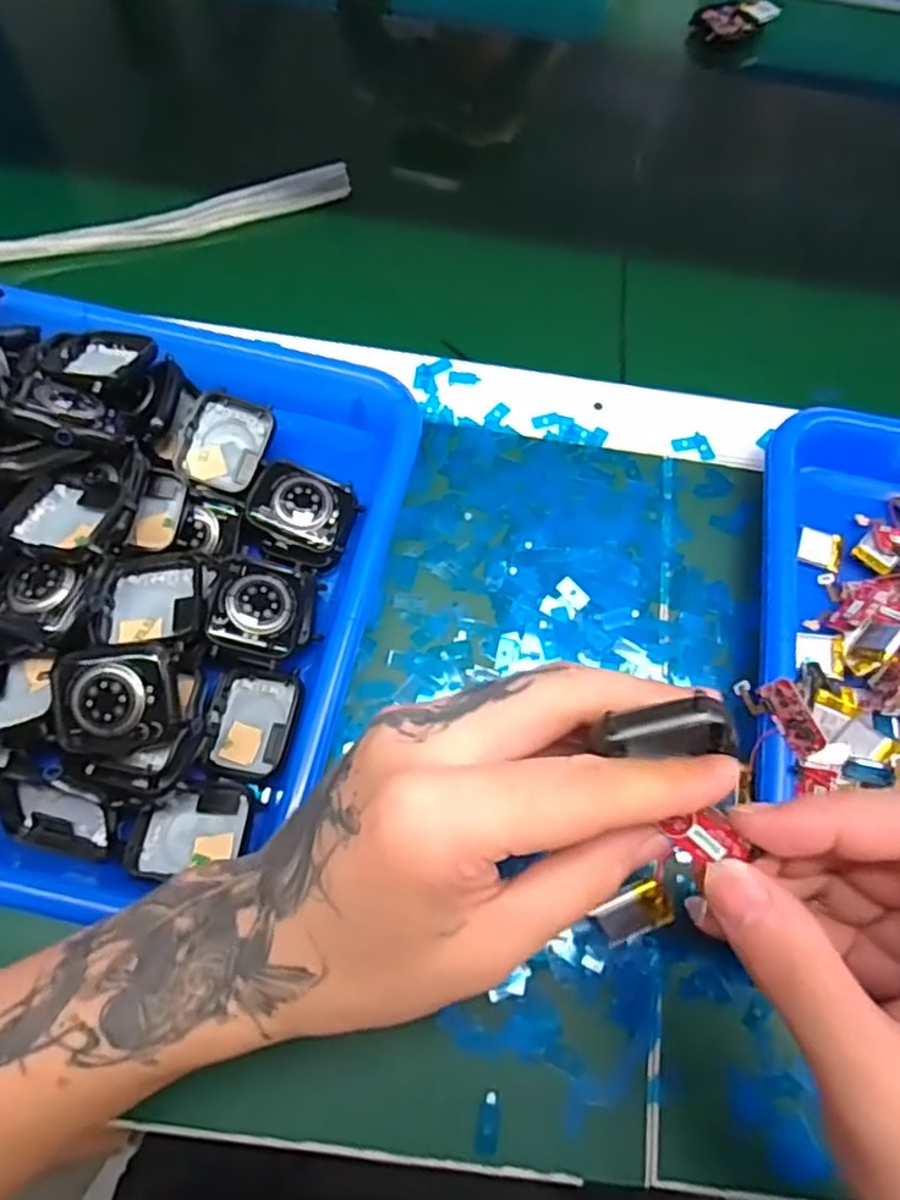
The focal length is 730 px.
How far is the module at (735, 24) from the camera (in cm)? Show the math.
Opposite edges: (688, 26), (781, 11)
Real size ≈ 6.8 cm
Size in pixels = √((781 - 688)² + (26 - 11)²) = 94 px
Distance from the camera = focal length · real size / size in pixels = 730 · 6.8 / 94 = 52.8 cm
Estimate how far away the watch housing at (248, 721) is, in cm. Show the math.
Opposite edges: (263, 676), (244, 778)
Real size ≈ 4.2 cm
Size in pixels = √((263 - 244)² + (778 - 676)²) = 104 px
Distance from the camera = focal length · real size / size in pixels = 730 · 4.2 / 104 = 29.5 cm
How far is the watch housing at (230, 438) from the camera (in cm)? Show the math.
Opposite edges: (238, 400), (209, 488)
Real size ≈ 4.2 cm
Size in pixels = √((238 - 209)² + (488 - 400)²) = 93 px
Distance from the camera = focal length · real size / size in pixels = 730 · 4.2 / 93 = 33.0 cm
